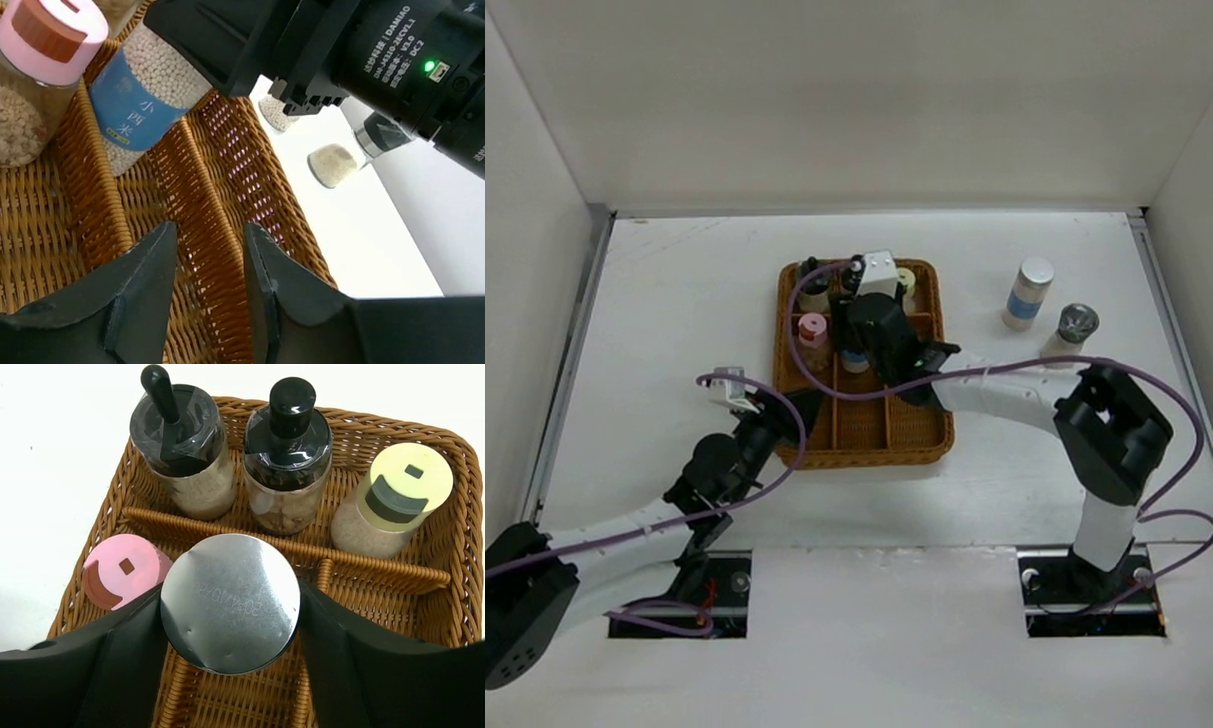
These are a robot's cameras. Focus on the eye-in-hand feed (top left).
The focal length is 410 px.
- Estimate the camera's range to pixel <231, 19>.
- 18.9 cm
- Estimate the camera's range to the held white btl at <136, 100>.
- 25.0 cm
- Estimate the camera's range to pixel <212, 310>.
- 29.9 cm
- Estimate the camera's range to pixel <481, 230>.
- 71.8 cm
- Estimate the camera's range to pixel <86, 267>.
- 25.2 cm
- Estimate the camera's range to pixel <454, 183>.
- 74.5 cm
